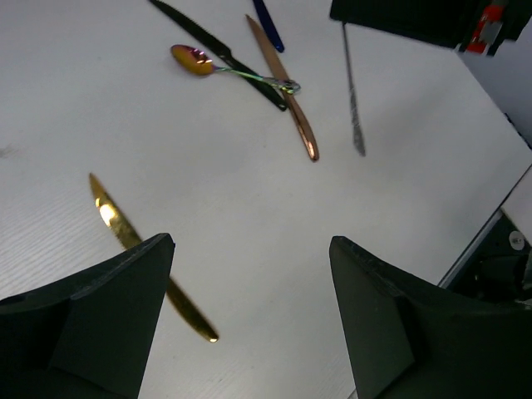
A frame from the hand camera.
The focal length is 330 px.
| the iridescent spoon lateral offset from jaws | Left 7.7 centimetres |
| lateral gap to the gold knife near (113, 216) | Left 14.8 centimetres |
| fingertip plane to the iridescent spoon | 28.9 centimetres |
